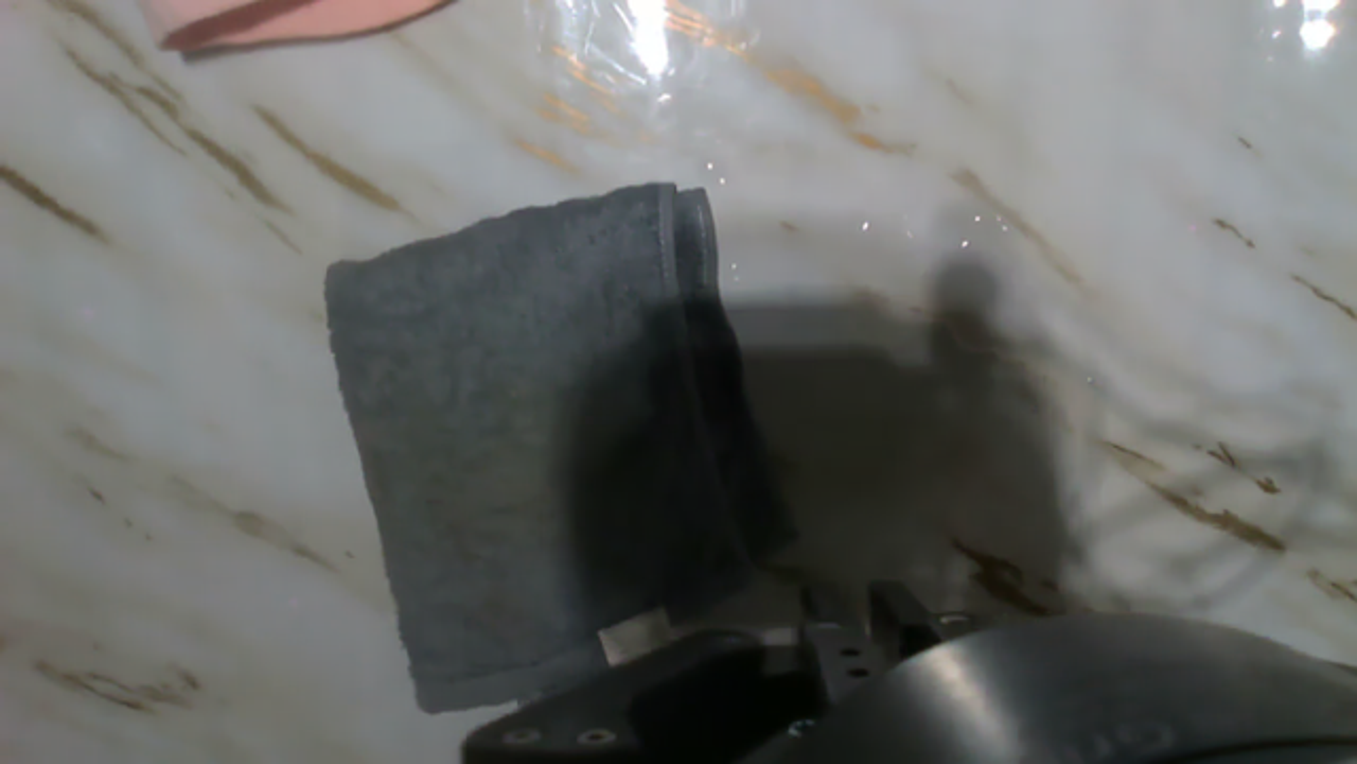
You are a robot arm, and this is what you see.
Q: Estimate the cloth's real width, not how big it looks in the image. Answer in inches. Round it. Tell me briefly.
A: About 6 inches, judging by the image.
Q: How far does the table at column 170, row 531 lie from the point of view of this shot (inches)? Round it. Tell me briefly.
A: 17 inches, roughly.
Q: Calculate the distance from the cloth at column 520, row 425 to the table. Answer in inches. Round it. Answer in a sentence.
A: I'd say 7 inches.
